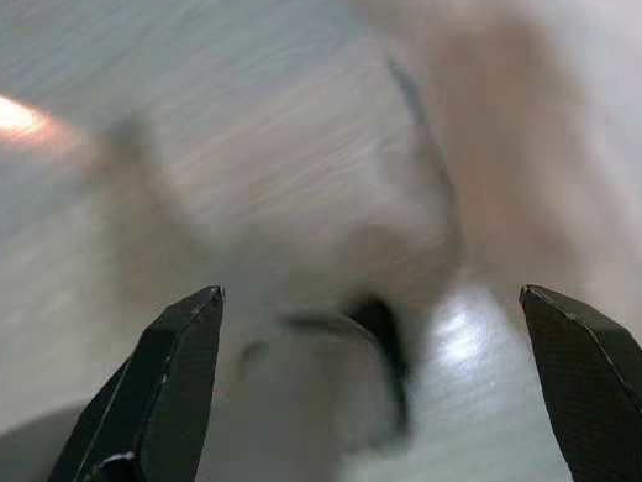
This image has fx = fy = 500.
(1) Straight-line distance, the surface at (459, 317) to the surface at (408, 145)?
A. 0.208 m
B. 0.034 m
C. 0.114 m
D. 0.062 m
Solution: A. 0.208 m
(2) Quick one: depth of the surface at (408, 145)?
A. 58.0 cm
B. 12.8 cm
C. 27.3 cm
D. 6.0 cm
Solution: A. 58.0 cm
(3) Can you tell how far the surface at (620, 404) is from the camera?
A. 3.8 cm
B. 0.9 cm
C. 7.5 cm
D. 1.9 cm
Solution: C. 7.5 cm
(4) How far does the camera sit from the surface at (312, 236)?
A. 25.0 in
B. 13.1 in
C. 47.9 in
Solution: A. 25.0 in
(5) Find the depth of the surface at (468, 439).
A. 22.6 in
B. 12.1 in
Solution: A. 22.6 in
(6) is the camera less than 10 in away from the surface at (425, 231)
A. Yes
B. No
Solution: B. No
